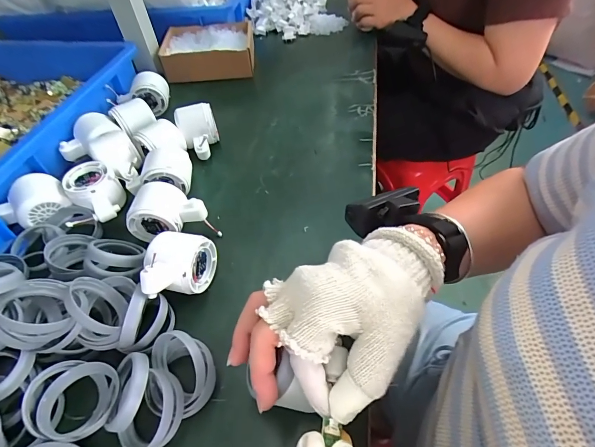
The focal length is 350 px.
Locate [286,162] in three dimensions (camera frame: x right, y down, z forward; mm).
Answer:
(-15, -87, 497)

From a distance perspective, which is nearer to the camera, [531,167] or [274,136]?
[531,167]

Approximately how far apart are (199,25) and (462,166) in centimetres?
77.9

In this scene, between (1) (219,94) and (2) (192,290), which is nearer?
(2) (192,290)

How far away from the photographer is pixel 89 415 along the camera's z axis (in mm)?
302

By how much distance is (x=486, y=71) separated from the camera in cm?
71.3

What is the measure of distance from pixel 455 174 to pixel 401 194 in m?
0.805

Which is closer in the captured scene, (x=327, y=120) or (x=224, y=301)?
(x=224, y=301)

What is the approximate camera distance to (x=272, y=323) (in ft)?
0.756

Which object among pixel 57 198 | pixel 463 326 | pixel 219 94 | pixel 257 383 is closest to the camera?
pixel 257 383

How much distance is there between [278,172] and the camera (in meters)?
0.488

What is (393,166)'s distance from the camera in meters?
0.944

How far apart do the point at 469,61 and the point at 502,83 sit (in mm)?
85

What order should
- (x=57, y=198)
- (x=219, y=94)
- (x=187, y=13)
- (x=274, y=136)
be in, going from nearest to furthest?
(x=57, y=198), (x=274, y=136), (x=219, y=94), (x=187, y=13)

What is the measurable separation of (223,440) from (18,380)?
0.555 feet

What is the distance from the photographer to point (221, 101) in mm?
658

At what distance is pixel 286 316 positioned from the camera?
0.233m

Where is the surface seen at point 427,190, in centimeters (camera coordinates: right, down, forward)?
(39.2, -10.0, 105.2)

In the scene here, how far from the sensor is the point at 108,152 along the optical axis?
47.2cm

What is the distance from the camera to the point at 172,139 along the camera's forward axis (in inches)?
19.15

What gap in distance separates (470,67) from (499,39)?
8.0 cm

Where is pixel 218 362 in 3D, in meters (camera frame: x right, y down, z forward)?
(-0.072, 0.126, 0.318)
